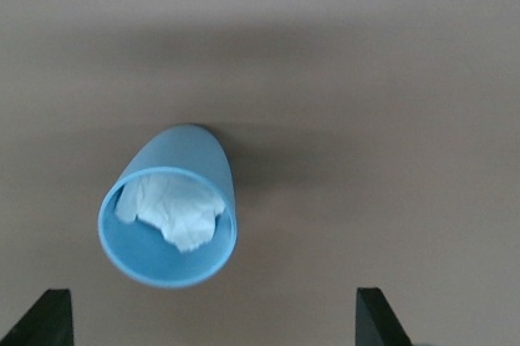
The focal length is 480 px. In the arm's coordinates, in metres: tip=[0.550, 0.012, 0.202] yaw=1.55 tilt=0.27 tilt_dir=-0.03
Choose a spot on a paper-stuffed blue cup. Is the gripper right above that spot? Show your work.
Paper-stuffed blue cup: at (182, 163)
Where the gripper would land: (230, 101)
Offset right in the image ≈ -0.026 m
Offset up in the image ≈ -0.006 m
Image right, in the arm's axes = (cos(yaw), sin(yaw)) = (cos(1.55), sin(1.55)) = (0.021, 1.000)
Image up, in the arm's axes = (-sin(yaw), cos(yaw)) = (-1.000, 0.021)
Move = offset right × image right + offset up × image up = -0.026 × (0.021, 1.000) + (-0.006) × (-1.000, 0.021) = (0.005, -0.026) m
Goal = tip + move = (0.550, 0.012) + (0.005, -0.026) = (0.555, -0.014) m
Distance to move = √(0.005² + (-0.026)²) = 0.026 m
Lined up (within 0.02 m)? 0.026 ≥ 0.02, so no
